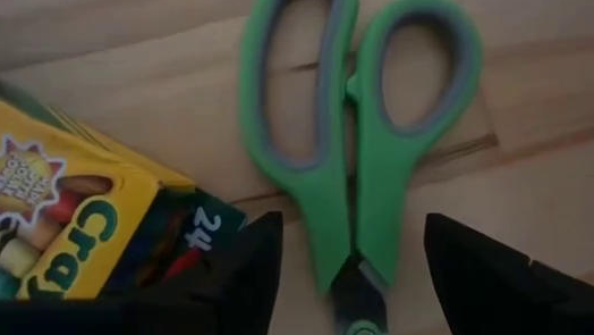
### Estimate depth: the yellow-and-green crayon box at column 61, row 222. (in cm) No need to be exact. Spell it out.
nine centimetres

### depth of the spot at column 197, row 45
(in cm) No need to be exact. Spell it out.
twelve centimetres

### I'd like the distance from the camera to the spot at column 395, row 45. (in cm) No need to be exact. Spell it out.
twelve centimetres

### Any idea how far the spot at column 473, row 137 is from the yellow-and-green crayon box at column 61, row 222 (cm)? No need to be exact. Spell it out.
twelve centimetres

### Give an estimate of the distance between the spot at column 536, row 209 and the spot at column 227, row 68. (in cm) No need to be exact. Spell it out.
eleven centimetres

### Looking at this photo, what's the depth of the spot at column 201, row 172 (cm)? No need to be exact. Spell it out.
twelve centimetres

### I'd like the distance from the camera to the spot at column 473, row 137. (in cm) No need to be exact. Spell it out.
twelve centimetres

